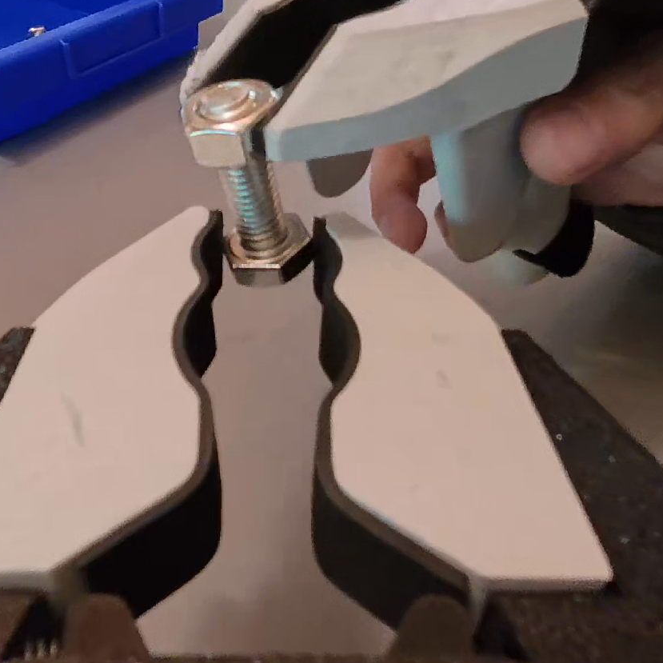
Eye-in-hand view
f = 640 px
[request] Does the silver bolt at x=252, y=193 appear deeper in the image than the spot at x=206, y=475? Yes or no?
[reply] Yes
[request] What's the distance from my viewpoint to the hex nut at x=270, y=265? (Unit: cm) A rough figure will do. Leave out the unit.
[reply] 12
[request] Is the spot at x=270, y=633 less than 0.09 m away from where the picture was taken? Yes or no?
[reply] No
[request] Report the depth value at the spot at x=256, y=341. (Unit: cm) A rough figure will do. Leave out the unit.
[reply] 24
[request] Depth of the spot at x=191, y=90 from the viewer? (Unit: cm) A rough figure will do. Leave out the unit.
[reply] 11
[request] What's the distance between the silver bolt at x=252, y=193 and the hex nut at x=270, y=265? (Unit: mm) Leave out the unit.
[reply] 15
